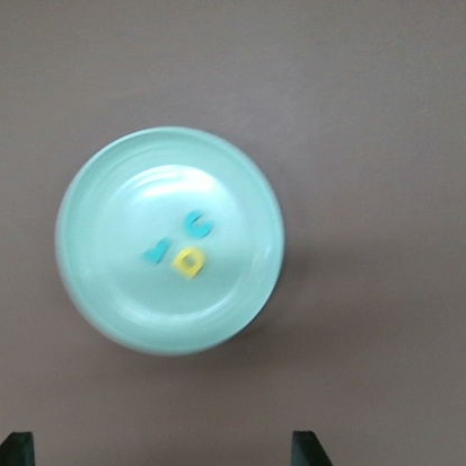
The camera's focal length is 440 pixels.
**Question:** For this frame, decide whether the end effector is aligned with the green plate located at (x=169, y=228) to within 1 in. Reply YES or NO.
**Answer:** NO.

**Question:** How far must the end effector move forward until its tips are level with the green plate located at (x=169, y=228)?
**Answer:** Around 232 mm to go.

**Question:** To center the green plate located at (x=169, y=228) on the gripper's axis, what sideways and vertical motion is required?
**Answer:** Move the gripper 10 mm to the left and 84 mm up.

